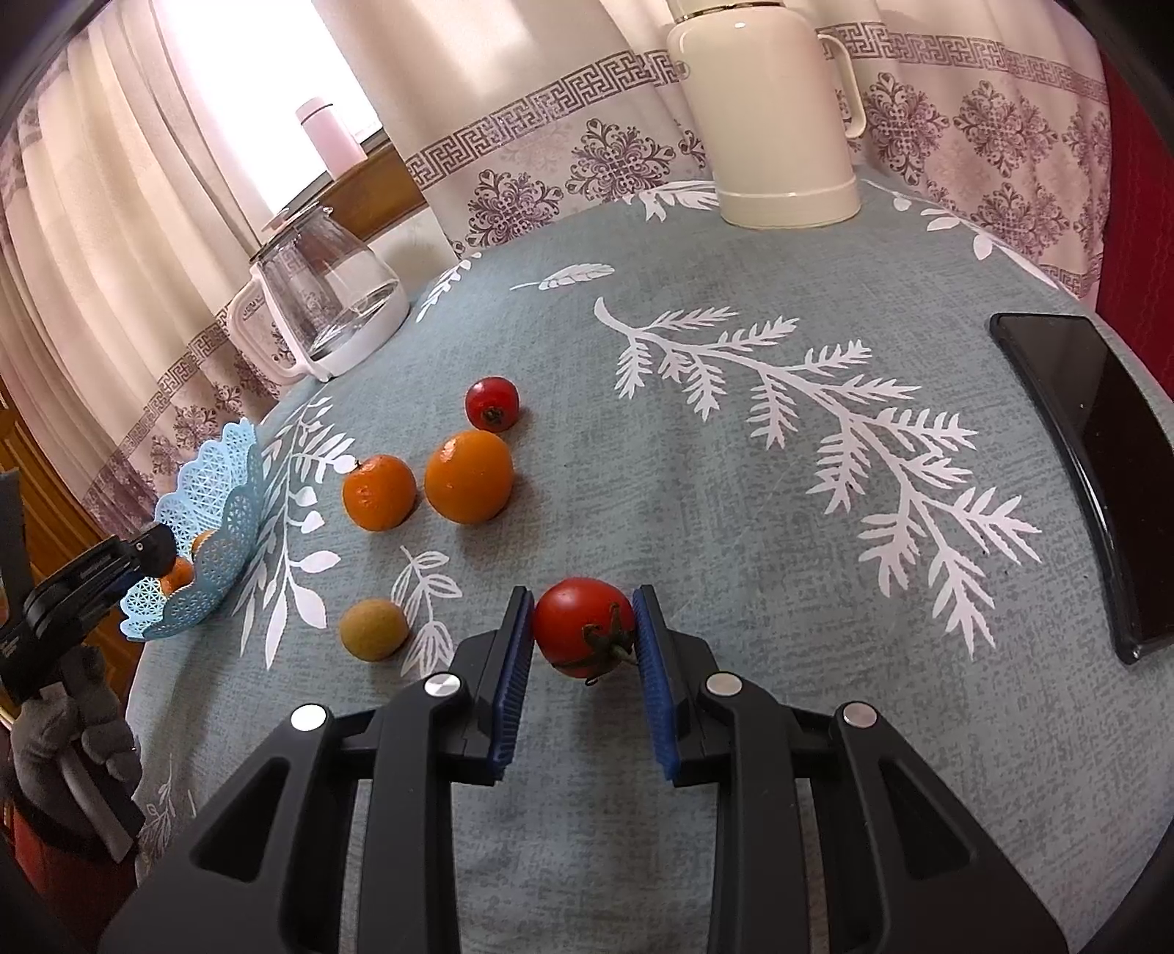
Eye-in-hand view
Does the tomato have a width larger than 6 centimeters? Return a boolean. false
